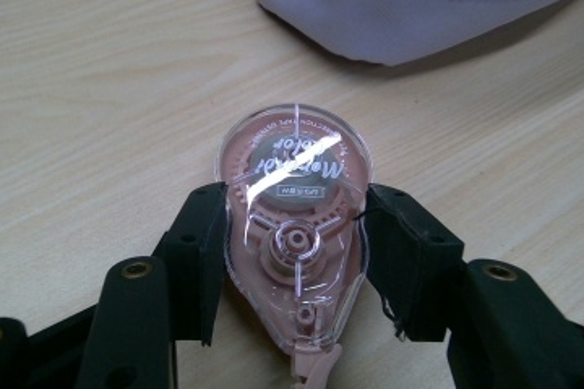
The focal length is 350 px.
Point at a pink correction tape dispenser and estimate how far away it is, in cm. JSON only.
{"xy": [292, 166], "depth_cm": 10.0}
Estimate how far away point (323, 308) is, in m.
0.084
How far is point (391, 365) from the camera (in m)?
0.100
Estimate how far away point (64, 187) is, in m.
0.125
